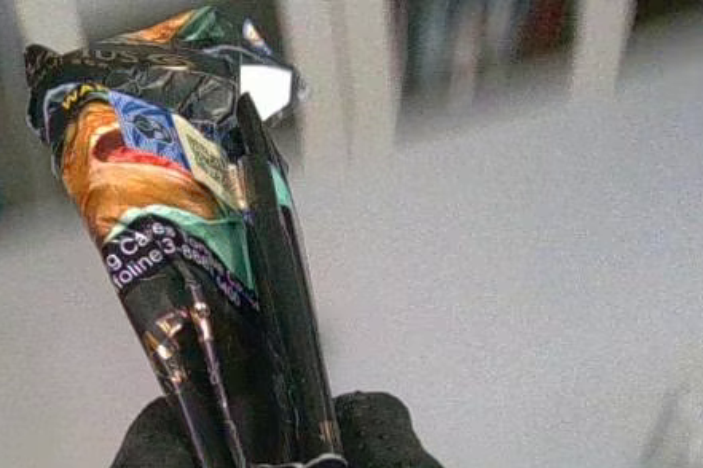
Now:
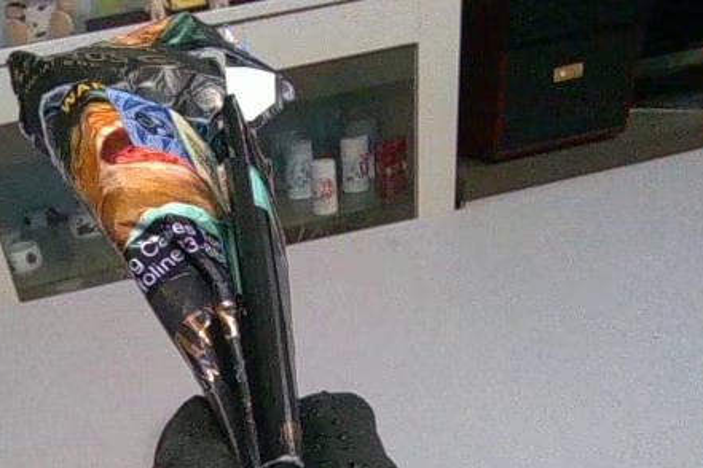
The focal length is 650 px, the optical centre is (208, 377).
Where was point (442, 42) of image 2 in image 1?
out of view
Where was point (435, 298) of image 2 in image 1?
[632, 190]
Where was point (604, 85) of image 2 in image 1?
out of view
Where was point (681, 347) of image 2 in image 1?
out of view
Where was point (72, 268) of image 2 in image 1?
hidden
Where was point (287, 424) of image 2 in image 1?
on the gripper
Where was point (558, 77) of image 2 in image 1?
out of view
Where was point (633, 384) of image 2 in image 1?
out of view
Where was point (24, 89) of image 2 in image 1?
on the gripper
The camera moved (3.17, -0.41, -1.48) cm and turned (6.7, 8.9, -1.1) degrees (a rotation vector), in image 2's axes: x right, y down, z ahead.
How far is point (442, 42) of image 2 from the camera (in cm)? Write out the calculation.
In image 1: out of view, so can't triangulate
Estimated depth: about 82.7 cm
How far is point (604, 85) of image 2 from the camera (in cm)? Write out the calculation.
In image 1: out of view, so can't triangulate
Estimated depth: about 93.8 cm
